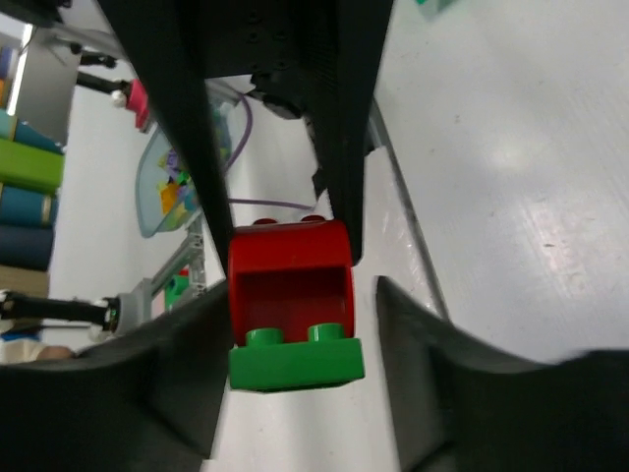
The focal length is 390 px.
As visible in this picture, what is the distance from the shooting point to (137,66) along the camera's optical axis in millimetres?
86

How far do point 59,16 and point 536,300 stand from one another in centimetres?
52.0

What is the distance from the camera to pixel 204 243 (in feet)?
2.79

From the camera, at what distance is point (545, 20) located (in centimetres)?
35.0

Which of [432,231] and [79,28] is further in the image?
[79,28]

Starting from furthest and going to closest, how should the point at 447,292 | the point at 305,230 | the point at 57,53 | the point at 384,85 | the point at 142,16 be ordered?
the point at 57,53
the point at 384,85
the point at 447,292
the point at 305,230
the point at 142,16

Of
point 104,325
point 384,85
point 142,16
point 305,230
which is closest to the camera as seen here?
point 142,16

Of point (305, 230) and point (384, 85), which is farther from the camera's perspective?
point (384, 85)

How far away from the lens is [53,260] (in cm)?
218.0

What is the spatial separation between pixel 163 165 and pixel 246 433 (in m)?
0.68

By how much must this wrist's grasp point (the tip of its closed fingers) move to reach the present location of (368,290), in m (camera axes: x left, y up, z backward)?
(-0.060, -0.049, -0.314)

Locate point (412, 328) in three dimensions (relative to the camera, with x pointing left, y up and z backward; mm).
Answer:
(-21, -22, -91)

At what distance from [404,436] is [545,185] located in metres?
0.30

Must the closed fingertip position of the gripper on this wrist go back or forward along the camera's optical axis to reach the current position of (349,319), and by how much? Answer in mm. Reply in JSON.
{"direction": "back", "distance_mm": 47}

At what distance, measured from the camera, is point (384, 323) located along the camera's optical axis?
0.13 metres

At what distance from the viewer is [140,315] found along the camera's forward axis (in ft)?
3.27

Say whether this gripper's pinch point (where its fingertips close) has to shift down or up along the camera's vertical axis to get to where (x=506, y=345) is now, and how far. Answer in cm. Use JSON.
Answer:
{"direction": "down", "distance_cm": 7.8}

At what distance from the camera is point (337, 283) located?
10.6cm

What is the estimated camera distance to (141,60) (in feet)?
0.28

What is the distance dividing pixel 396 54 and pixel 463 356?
49.5 centimetres

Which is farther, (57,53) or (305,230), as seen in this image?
(57,53)

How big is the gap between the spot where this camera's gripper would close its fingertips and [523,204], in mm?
269

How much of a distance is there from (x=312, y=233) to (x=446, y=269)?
31.0 centimetres

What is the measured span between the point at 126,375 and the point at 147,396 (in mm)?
10

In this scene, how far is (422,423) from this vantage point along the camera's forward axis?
0.257ft

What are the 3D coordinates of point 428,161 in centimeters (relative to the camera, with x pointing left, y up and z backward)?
(-11.8, 8.0, -42.7)

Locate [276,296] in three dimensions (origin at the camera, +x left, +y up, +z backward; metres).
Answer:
(0.012, -0.017, -0.104)
